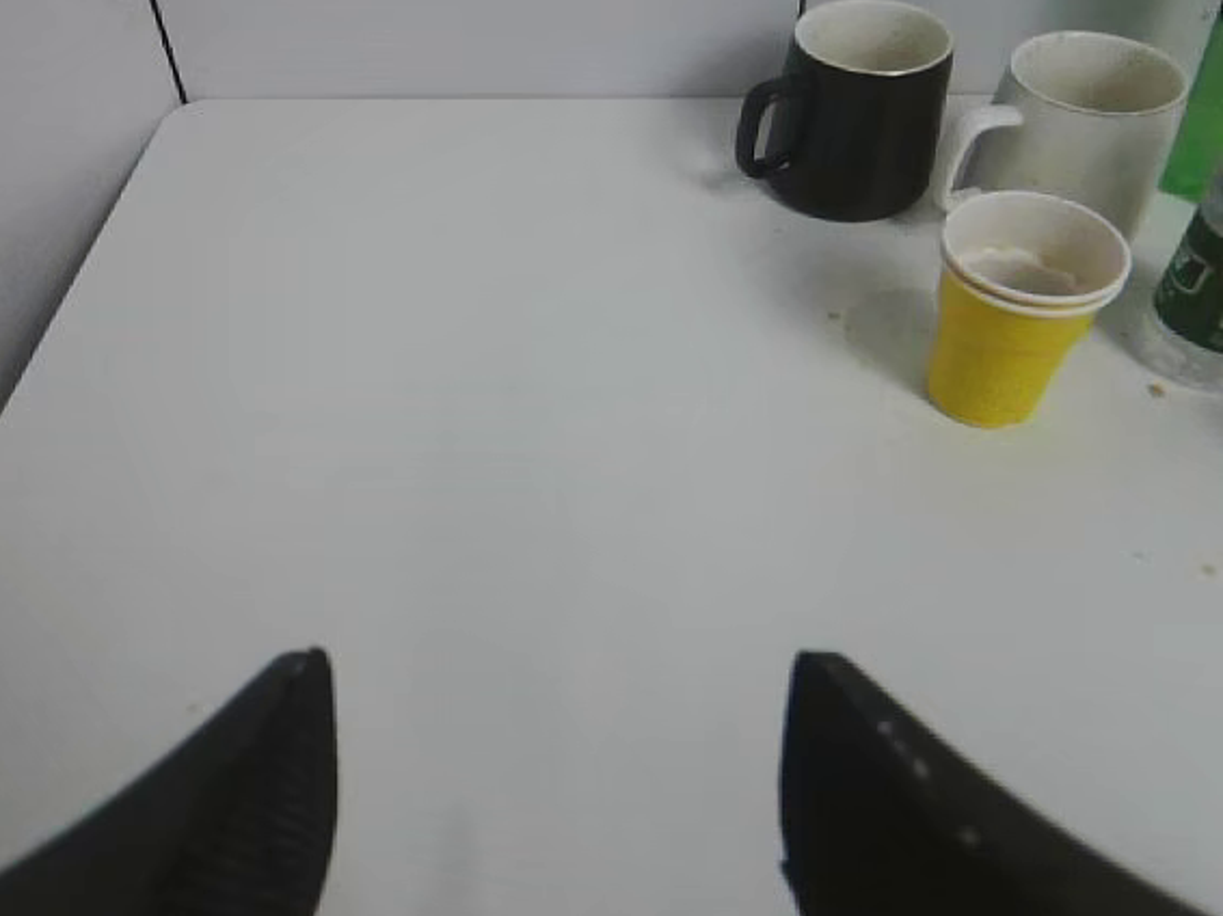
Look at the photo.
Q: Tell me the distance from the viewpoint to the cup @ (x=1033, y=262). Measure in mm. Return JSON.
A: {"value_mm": 473}
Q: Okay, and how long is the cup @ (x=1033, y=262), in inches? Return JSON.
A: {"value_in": 3.8}
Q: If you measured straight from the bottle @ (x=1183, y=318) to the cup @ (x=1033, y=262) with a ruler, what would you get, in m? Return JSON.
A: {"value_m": 0.071}
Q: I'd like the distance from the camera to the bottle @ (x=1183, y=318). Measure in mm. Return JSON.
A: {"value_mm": 475}
